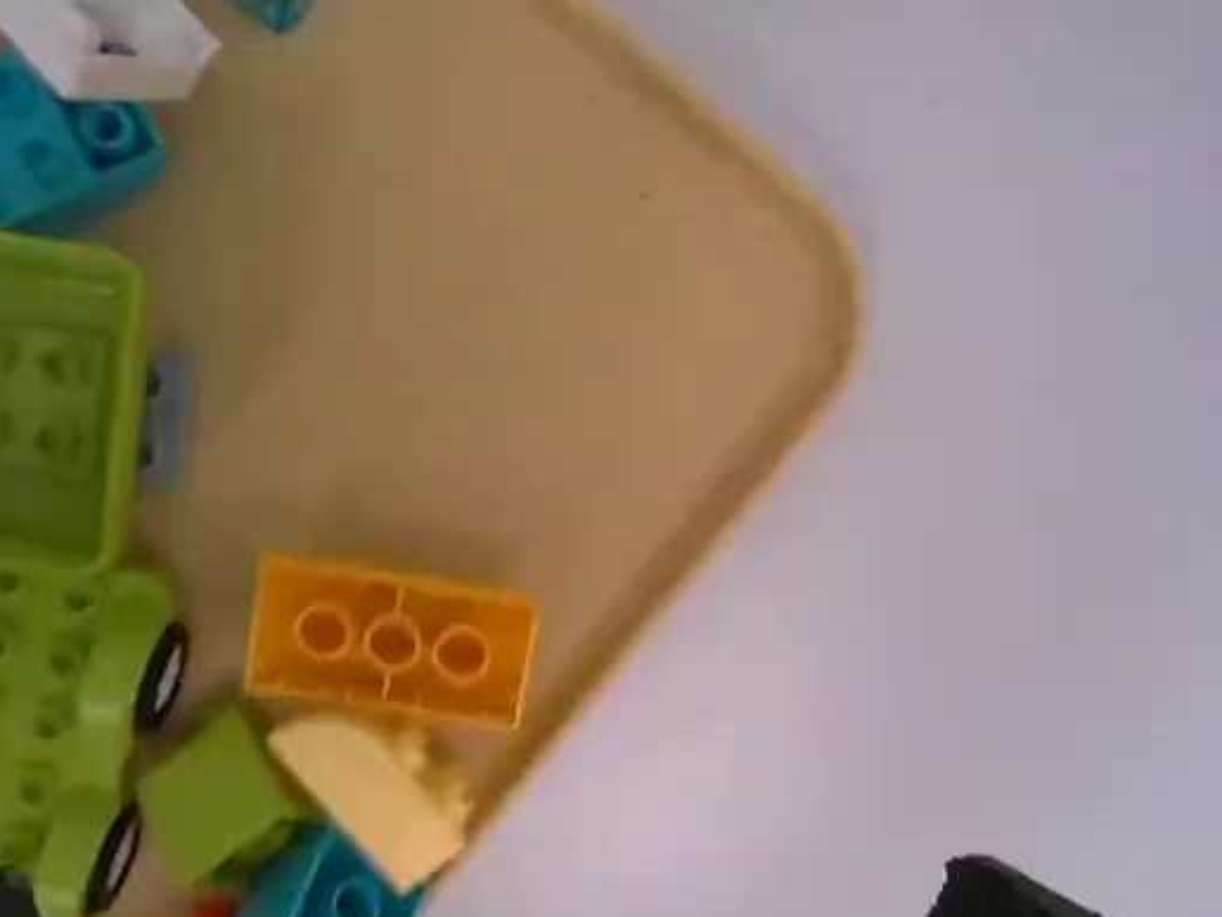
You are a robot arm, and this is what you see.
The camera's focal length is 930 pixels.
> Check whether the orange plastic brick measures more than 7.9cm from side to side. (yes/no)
No.
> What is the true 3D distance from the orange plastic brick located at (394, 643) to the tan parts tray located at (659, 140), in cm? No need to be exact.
Best guess: 14cm.
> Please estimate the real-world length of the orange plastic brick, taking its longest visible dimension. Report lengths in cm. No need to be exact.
6cm, roughly.
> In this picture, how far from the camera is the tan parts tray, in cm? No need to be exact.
I'd estimate 22cm.
